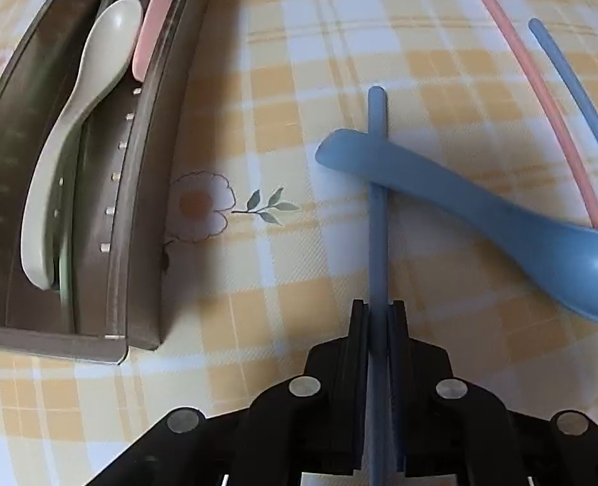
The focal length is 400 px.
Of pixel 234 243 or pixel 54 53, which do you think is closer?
pixel 234 243

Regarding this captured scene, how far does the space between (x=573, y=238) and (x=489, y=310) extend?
44 mm

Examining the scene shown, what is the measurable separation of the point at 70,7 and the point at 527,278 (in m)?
0.272

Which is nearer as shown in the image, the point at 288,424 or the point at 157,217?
the point at 288,424

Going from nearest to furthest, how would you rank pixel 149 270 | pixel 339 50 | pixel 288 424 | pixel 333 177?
1. pixel 288 424
2. pixel 149 270
3. pixel 333 177
4. pixel 339 50

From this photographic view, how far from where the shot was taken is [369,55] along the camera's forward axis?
0.173 m

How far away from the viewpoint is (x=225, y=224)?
0.146 m

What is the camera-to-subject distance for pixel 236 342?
13.1 centimetres

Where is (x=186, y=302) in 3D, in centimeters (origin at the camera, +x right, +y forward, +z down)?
(-4.0, 13.7, 2.1)

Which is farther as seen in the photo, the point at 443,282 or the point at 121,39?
the point at 121,39

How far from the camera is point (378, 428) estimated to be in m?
0.117

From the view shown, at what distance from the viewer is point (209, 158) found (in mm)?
156

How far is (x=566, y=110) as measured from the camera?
6.19 inches

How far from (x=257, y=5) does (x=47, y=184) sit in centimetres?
14.4

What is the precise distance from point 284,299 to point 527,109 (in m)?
0.142

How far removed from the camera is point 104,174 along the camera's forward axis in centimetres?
15.8

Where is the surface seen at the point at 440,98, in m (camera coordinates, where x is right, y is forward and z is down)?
(0.063, 0.161, -0.065)

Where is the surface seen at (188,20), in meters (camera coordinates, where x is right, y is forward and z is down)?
(-0.056, 0.158, -0.100)

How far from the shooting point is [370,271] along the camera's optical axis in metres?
0.136

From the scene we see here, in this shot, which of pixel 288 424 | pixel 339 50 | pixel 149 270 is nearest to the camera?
pixel 288 424

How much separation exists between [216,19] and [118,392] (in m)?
0.185

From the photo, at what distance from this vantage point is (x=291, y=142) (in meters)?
0.157

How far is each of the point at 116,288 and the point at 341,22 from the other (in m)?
0.168
